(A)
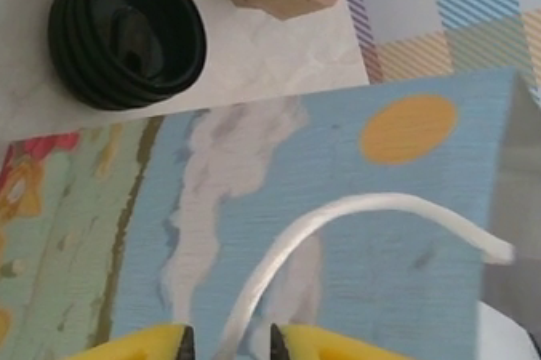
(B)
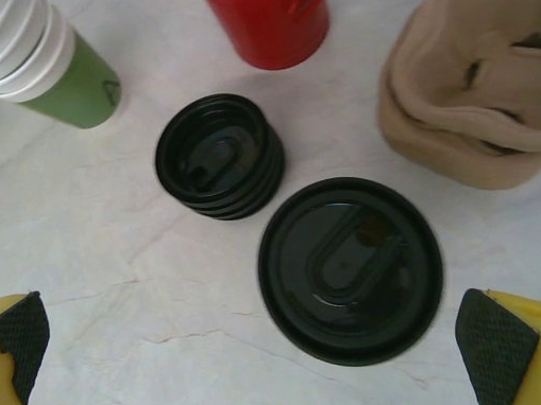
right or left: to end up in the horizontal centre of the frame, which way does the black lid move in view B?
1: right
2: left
2
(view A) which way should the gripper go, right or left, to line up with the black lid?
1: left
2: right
1
